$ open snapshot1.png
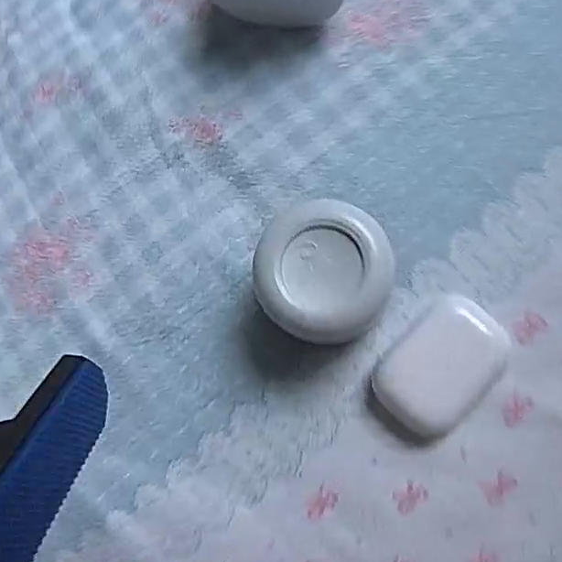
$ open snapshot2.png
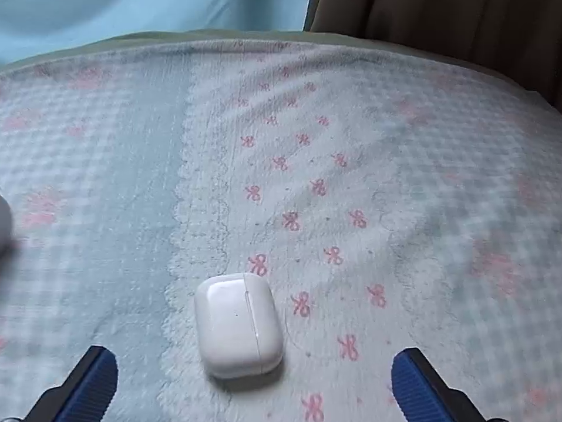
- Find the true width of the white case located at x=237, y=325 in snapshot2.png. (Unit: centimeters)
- 5cm.
